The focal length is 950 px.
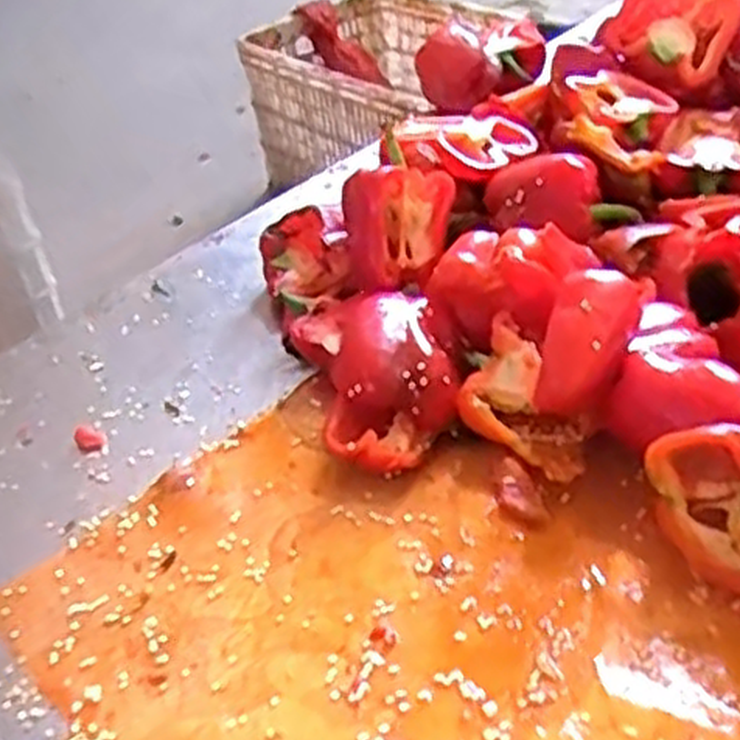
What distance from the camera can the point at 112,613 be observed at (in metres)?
0.531

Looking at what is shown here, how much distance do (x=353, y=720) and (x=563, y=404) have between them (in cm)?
21.9

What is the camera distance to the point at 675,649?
0.481 m

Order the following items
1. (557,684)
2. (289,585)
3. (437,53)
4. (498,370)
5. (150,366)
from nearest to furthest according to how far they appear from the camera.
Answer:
(557,684), (289,585), (498,370), (150,366), (437,53)

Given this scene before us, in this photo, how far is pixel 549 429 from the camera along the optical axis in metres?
0.595

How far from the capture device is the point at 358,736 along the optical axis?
459mm

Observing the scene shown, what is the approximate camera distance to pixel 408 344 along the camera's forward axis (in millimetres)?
625

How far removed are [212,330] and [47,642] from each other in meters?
0.312

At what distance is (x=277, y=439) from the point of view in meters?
0.640

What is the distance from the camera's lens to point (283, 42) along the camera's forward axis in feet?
5.967

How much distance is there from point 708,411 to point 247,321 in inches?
14.97

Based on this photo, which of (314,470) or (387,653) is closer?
(387,653)

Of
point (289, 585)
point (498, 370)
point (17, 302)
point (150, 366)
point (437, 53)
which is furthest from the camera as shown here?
point (17, 302)

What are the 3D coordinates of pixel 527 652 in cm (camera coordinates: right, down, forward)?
(8.2, 14.6, 49.0)

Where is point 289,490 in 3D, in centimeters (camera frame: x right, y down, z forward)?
(-5.1, 7.6, 60.0)

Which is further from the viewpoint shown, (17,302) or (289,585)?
(17,302)

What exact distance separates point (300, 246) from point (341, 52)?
1076 millimetres

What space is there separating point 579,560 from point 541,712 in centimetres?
9.9

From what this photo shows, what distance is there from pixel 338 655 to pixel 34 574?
0.622 feet

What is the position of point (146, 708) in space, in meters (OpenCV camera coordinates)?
(-0.114, 0.173, 0.483)

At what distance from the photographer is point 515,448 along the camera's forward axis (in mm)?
594

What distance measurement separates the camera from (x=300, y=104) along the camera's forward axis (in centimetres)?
175.8
